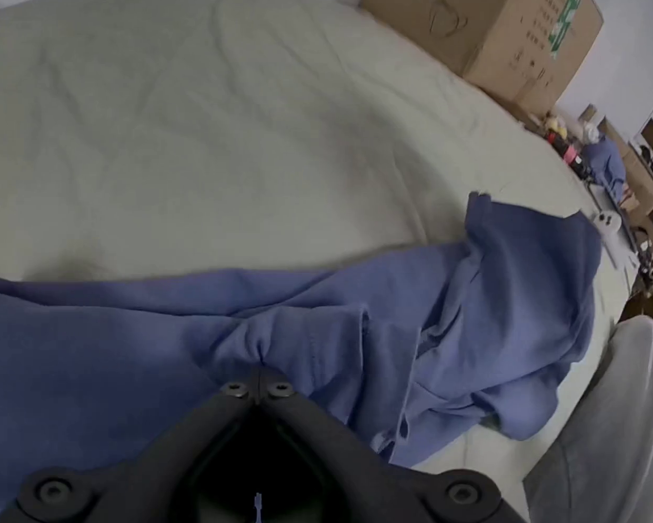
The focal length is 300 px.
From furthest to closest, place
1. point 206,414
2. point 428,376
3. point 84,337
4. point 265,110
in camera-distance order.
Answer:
point 265,110 → point 428,376 → point 84,337 → point 206,414

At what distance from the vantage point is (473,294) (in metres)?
0.182

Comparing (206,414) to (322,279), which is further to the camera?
(322,279)

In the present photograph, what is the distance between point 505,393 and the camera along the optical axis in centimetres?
16.2

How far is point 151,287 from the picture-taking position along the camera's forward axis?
12.2 centimetres

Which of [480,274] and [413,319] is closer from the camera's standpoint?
[413,319]

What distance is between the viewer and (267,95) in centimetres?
25.0

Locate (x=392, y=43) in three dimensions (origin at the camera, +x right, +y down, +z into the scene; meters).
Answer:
(0.177, -0.481, 0.556)

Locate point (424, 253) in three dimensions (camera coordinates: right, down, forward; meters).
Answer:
(0.066, -0.005, 0.195)

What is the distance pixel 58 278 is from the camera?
10.8 cm

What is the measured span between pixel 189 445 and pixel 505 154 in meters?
0.517

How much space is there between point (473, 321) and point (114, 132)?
0.903ft

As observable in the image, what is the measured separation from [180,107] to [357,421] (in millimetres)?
251

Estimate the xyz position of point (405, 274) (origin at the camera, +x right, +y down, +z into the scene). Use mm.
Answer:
(48, 8, 180)

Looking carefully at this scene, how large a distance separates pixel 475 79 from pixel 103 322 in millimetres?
853

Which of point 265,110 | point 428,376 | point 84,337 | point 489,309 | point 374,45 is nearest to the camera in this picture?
point 84,337

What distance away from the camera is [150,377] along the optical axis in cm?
10.2

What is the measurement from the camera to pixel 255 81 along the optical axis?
25.8 cm

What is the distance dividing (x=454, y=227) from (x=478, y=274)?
64 millimetres

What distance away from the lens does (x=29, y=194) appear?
4.63 inches

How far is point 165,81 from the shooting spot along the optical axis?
0.214 metres

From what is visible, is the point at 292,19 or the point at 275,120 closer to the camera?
the point at 275,120

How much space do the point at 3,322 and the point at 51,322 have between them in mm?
29
